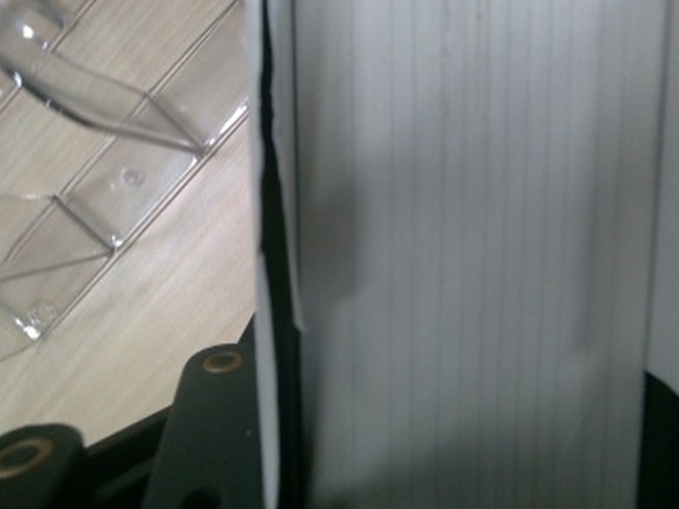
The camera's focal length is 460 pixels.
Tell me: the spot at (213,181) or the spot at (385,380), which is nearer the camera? spot at (385,380)
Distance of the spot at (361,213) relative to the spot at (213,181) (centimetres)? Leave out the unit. 23.0
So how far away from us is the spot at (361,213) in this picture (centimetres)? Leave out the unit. 6.0
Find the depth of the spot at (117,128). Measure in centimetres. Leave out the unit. 27.0
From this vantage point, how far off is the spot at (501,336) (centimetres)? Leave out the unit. 6.0
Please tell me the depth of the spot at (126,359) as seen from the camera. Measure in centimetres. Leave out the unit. 29.5
